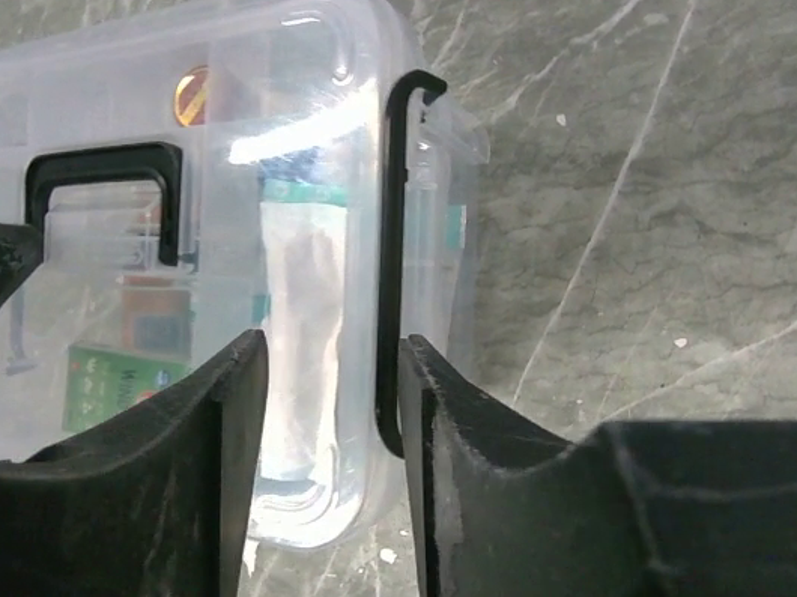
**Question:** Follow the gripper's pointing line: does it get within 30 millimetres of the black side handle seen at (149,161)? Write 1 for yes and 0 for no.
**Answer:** 0

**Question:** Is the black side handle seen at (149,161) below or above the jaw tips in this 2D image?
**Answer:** Above.

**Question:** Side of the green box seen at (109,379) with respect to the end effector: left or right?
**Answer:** Left.

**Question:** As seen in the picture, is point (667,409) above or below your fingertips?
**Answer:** Below.

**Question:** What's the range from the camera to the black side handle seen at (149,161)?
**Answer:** 194 millimetres.

